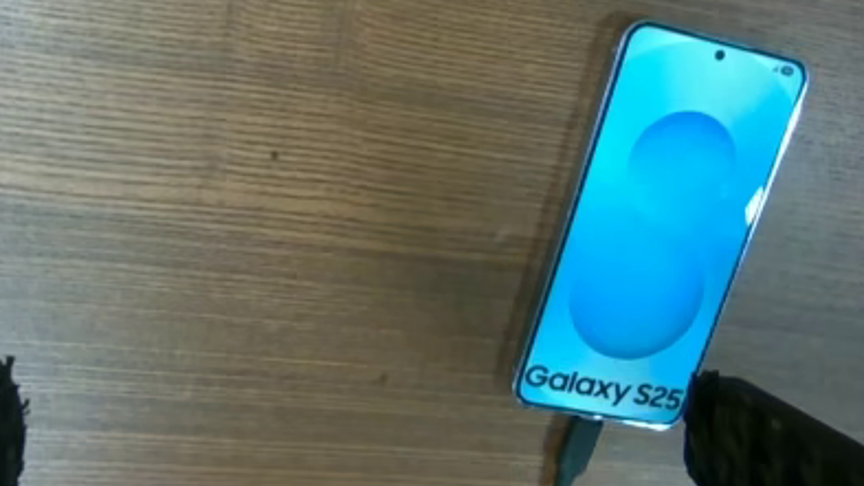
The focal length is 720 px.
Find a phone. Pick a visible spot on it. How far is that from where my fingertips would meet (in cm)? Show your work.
Where the fingertips would meet: pixel (361, 411), depth ≈ 9.5 cm
Phone: pixel (702, 104), depth ≈ 24.4 cm
Ahead = object depth - fingertip depth = 24.4 - 9.5 = 14.9 cm
Right of the fingertips ≈ 11.6 cm
Down from the fingertips ≈ -5.2 cm
Total distance = √(ahead² + right² + down²) = √(14.9² + 11.6² + (-5.2)²) = 19.6 cm
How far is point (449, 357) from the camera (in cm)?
26.5
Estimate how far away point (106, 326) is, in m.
0.247
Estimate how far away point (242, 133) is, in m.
0.238
